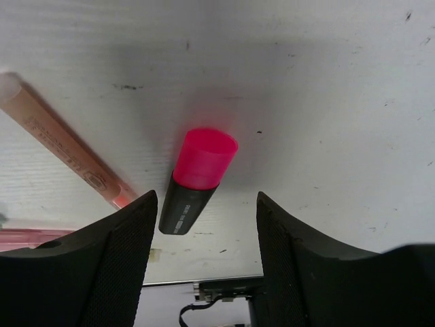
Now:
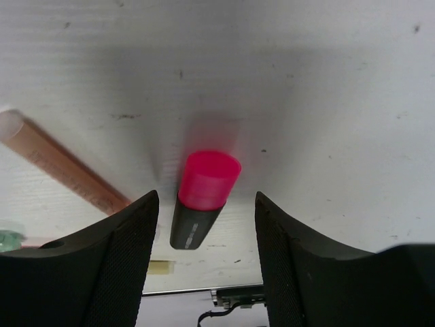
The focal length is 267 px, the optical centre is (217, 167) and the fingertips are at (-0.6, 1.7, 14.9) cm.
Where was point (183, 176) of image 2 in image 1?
[180, 154]
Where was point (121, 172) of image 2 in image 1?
[117, 147]
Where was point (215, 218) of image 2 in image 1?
[207, 199]
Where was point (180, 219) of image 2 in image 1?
[172, 200]
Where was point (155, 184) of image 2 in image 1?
[151, 163]
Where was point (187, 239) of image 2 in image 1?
[177, 222]
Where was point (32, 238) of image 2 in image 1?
[14, 220]
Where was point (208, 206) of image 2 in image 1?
[202, 185]
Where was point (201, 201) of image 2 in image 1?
[196, 179]
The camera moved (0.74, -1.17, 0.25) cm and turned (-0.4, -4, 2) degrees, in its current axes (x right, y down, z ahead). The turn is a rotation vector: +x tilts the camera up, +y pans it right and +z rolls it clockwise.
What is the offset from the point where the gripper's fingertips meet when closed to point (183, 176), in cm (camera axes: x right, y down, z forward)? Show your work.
Match in image 1: (180, 154)
Lens distortion: small
With the camera's turn undone = (180, 154) rotated by (0.4, 4, -2) degrees = (198, 153)
Parallax in y = 153 - 176 = -23 px
Pixels from centre = 153 - 167 = -14 px
Depth = (focal length * move down - pixels from centre * move ahead) / parallax = (267 * (-1.17) - (-14) * 0.25) / (-23) = (-312.39 - (-3.5)) / (-23) = -308.89 / (-23) = 13.4 cm
Right of the camera = (x - centre x) * depth / focal length = (183 - 217) * 13.4 / 267 = -1.7 cm
Down from the camera = (y - centre y) * depth / focal length = (176 - 167) * 13.4 / 267 = 0.5 cm
Offset = (right, down, depth) - fingertips = (-1.7, 0.5, 13.4) - (-0.6, 1.7, 14.9) = (-1.1, -1.2, -1.5) cm
Would the fingertips close on that exact spot? no
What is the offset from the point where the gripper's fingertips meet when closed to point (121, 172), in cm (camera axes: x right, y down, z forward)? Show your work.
Match in image 1: (117, 147)
Lens distortion: small
With the camera's turn undone = (117, 147) rotated by (0.4, 4, -2) degrees = (137, 149)
Parallax in y = 149 - 172 = -23 px
Pixels from centre = 149 - 167 = -18 px
Depth = (focal length * move down - pixels from centre * move ahead) / parallax = (267 * (-1.17) - (-18) * 0.25) / (-23) = (-312.39 - (-4.5)) / (-23) = -307.89 / (-23) = 13.4 cm
Right of the camera = (x - centre x) * depth / focal length = (121 - 217) * 13.4 / 267 = -4.8 cm
Down from the camera = (y - centre y) * depth / focal length = (172 - 167) * 13.4 / 267 = 0.3 cm
Offset = (right, down, depth) - fingertips = (-4.8, 0.3, 13.4) - (-0.6, 1.7, 14.9) = (-4.2, -1.4, -1.5) cm
Would the fingertips close on that exact spot? no
